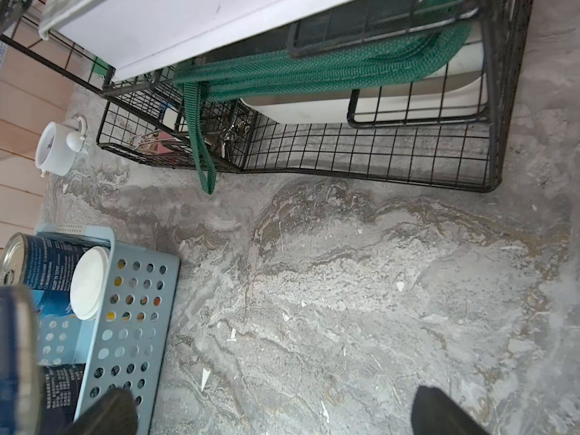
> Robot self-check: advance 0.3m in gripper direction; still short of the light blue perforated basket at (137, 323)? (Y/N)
N
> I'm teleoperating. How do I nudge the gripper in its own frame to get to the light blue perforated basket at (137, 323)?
left: 138mm, then down: 149mm, then forward: 185mm
